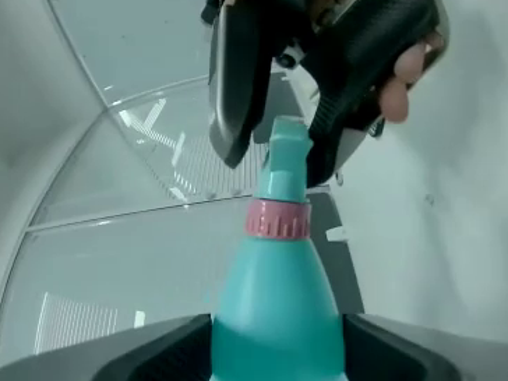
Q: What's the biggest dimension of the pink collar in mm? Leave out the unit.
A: 25
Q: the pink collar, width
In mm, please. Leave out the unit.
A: 15
